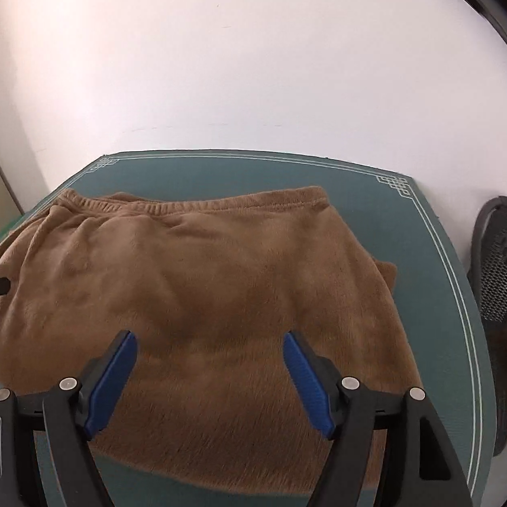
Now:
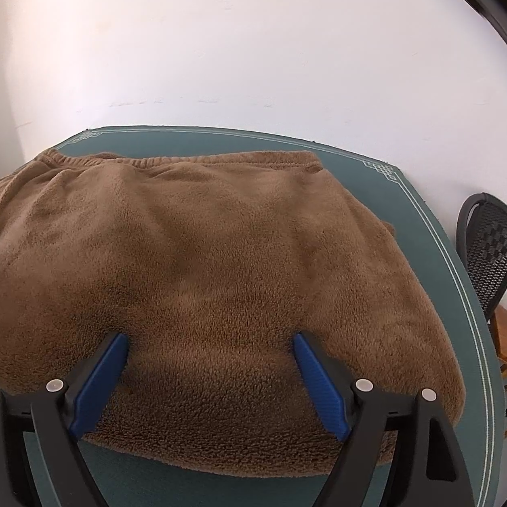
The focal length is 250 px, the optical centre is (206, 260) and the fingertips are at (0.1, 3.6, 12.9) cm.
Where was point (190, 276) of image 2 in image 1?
[198, 339]
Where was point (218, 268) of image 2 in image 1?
[223, 333]
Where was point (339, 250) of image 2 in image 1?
[332, 311]
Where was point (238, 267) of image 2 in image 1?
[238, 334]
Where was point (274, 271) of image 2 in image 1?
[269, 338]
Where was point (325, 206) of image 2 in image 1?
[325, 257]
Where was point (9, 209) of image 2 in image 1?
[37, 261]
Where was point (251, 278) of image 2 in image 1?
[249, 345]
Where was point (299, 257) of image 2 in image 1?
[292, 321]
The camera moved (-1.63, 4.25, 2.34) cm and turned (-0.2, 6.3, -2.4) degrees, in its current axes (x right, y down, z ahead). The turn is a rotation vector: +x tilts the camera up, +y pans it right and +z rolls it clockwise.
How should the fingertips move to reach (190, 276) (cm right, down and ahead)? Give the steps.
Match in image 1: (198, 339)
Lens distortion: small
With the camera's turn undone = (198, 339) rotated by (0.2, -6.3, 2.4) degrees = (167, 338)
Disparity in y = 338 − 276 = 62 px
Pixels from centre = 338 − 260 = 78 px
Depth = (focal length × move down − pixels from centre × move ahead) / disparity = (250 × 4.25 − 78 × 2.34) / 62 = (1062.5 − 182.52) / 62 = 879.98 / 62 = 14.2 cm
Right of the camera = (x − centre x) × depth / focal length = (190 − 206) × 14.2 / 250 = -0.9 cm
Down from the camera = (y − centre y) × depth / focal length = (276 − 260) × 14.2 / 250 = 0.9 cm
From the fingertips = (right, down, depth) − fingertips = (-0.9, 0.9, 14.2) − (0.1, 3.6, 12.9) = (-1.0, -2.7, 1.3) cm
Would the fingertips close on that exact spot? no
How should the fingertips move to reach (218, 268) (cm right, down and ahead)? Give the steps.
Match in image 1: (223, 333)
Lens distortion: small
With the camera's turn undone = (223, 333) rotated by (0.2, -6.3, 2.4) degrees = (192, 332)
Disparity in y = 332 − 268 = 64 px
Pixels from centre = 332 − 260 = 72 px
Depth = (focal length × move down − pixels from centre × move ahead) / disparity = (250 × 4.25 − 72 × 2.34) / 64 = (1062.5 − 168.48) / 64 = 894.02 / 64 = 14.0 cm
Right of the camera = (x − centre x) × depth / focal length = (218 − 206) × 14.0 / 250 = 0.7 cm
Down from the camera = (y − centre y) × depth / focal length = (268 − 260) × 14.0 / 250 = 0.4 cm
From the fingertips = (right, down, depth) − fingertips = (0.7, 0.4, 14.0) − (0.1, 3.6, 12.9) = (0.6, -3.2, 1.1) cm
Would the fingertips close on that exact spot? no
